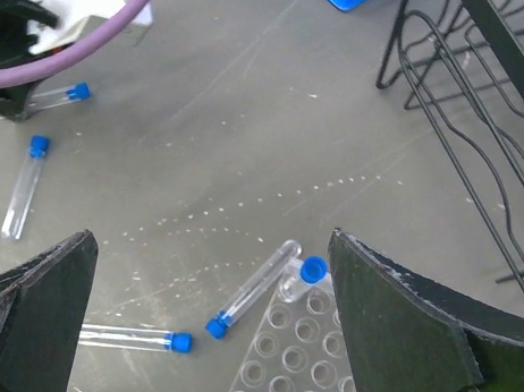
Prompt: Which side would I find the blue cap located at <312, 272> on relative to my fingers, left or right?
1. left
2. right
Response: 2

Prompt: Are my finger tips less than 70 centimetres off from the rack located at <474, 51>?
1. Yes
2. No
Response: 1

Prompt: gripper pushed 2 centimetres where it points... still short of the blue cap located at <312, 272>?
1. Yes
2. No
Response: 1

